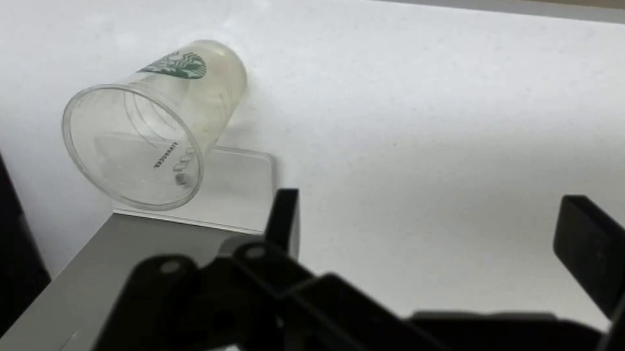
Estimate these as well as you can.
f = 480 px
Prompt: the cup, width
[m] A rough figure will do. Digits only.
Response: 0.13

Prompt: please estimate depth for the cup
[m] A rough figure will do. Digits only.
Response: 0.38

